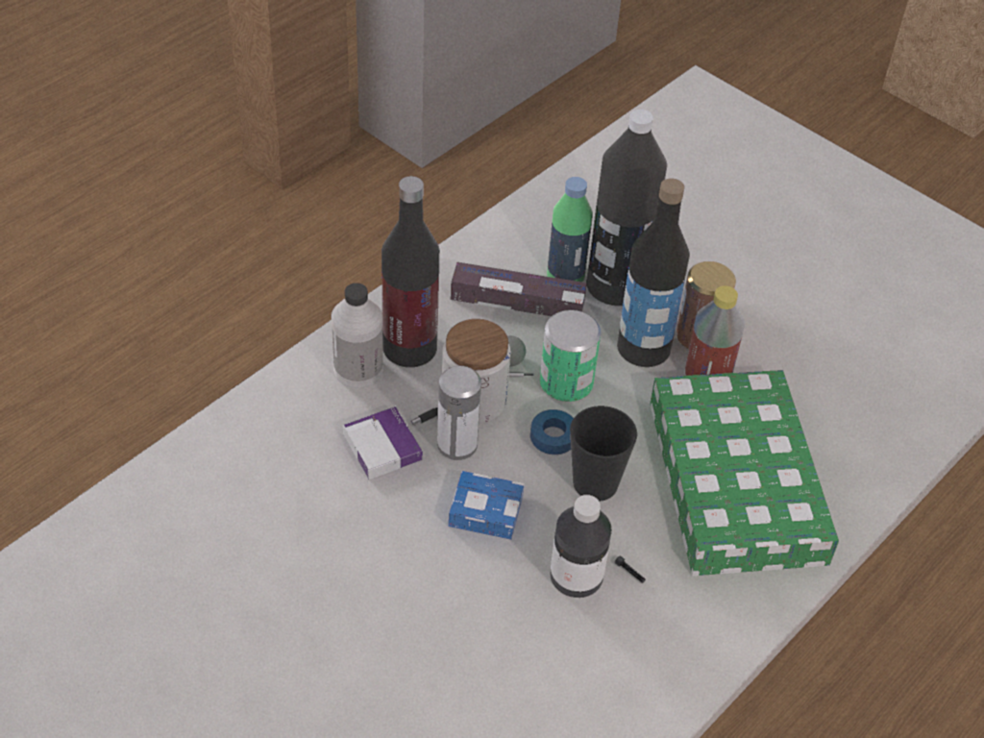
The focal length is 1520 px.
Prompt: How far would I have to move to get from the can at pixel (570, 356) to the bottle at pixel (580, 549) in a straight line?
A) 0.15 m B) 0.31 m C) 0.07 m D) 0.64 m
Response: B

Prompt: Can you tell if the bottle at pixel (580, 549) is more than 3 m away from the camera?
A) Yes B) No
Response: B

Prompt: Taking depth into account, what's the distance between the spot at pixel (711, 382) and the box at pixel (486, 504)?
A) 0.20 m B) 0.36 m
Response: B

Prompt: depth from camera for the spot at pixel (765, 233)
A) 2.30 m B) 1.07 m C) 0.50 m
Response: A

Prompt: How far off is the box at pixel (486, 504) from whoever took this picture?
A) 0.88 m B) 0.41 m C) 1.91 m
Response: C

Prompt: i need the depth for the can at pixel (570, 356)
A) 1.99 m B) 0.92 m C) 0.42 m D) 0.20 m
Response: A

